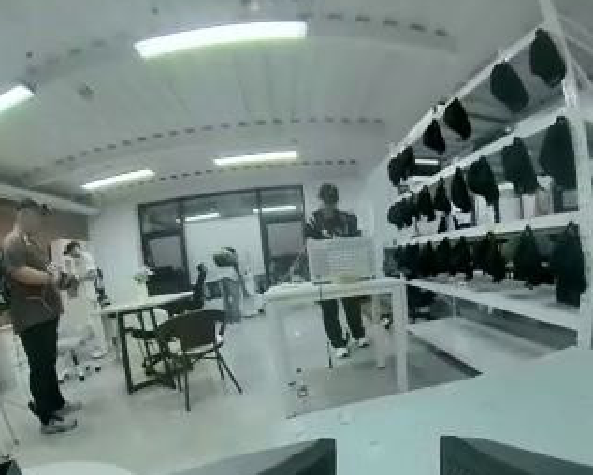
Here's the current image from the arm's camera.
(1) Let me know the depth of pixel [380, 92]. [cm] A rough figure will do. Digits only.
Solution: 337
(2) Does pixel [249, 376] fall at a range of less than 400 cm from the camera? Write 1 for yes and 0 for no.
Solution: 1
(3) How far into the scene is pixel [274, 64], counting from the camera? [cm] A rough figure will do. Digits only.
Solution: 287
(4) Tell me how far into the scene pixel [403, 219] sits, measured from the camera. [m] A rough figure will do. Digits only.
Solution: 2.41
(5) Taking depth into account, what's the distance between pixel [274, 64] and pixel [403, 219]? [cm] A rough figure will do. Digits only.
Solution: 205
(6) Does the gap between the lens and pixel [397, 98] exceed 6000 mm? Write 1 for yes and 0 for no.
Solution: 0
